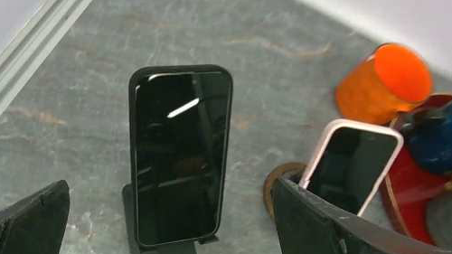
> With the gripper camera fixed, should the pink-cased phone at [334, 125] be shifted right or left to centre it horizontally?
Left.
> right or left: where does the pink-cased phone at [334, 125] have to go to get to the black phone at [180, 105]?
Left.
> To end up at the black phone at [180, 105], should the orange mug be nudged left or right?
Left.
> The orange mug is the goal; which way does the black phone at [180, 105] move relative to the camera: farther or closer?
Farther.
